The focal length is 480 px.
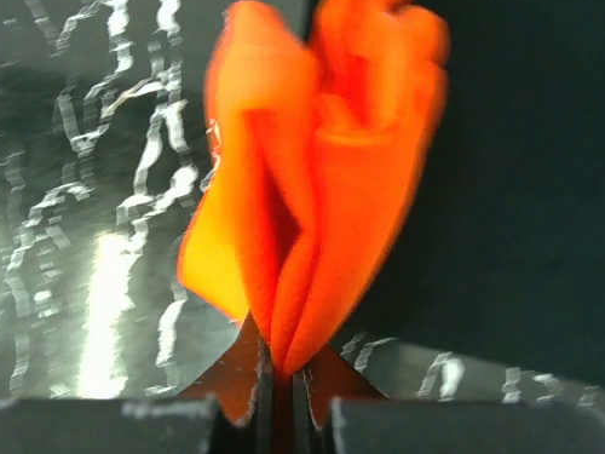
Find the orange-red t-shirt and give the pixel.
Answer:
(320,172)

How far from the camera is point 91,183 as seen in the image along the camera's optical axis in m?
0.320

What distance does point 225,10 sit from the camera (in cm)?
30.9

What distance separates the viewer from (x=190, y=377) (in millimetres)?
331

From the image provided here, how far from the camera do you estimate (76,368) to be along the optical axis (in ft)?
1.088

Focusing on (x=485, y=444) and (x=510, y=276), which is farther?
(x=510, y=276)

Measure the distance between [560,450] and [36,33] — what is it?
1.213 feet

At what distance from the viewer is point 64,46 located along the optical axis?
1.025 ft

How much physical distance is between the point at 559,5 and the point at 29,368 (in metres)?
0.424

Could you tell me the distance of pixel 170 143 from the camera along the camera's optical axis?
0.317 metres

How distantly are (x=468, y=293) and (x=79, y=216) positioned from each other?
26.6 centimetres

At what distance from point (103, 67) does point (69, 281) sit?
0.148 meters

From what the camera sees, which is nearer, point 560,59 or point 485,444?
point 485,444

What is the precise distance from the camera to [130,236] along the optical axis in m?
0.323

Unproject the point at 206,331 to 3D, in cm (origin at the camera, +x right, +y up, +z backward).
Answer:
(-6.8, -7.3, -32.8)

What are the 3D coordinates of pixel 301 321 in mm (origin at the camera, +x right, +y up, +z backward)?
(0, -20, -98)

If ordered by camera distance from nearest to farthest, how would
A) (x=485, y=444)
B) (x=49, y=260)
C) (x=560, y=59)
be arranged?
(x=485, y=444)
(x=560, y=59)
(x=49, y=260)

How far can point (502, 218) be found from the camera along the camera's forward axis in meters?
0.300
